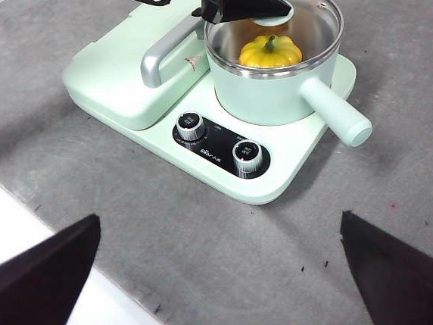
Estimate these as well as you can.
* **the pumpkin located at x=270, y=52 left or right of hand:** right
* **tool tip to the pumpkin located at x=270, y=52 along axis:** 33 centimetres
